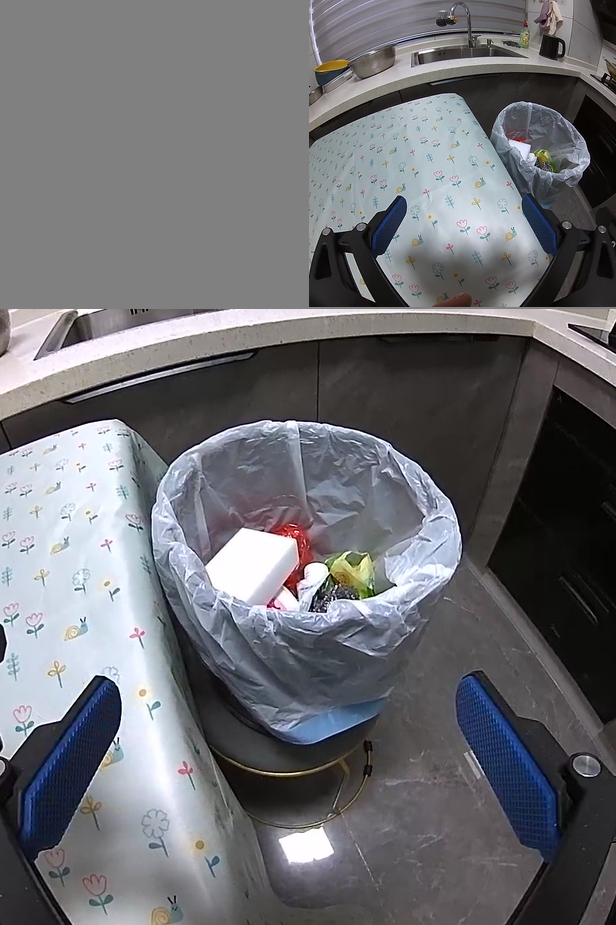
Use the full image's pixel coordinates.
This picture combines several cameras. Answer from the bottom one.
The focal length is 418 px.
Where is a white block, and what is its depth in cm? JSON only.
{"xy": [253, 563], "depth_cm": 39.8}
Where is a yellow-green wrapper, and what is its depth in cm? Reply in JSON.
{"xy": [350, 570], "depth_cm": 44.4}
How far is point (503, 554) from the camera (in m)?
1.059
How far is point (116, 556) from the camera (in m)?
0.308
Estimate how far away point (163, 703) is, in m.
0.230
